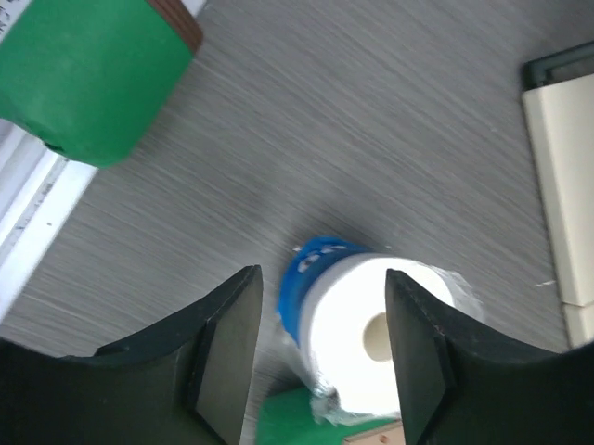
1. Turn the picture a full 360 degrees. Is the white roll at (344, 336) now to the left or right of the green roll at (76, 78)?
right
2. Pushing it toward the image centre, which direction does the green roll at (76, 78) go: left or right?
right
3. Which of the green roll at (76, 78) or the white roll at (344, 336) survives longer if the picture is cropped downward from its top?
the white roll
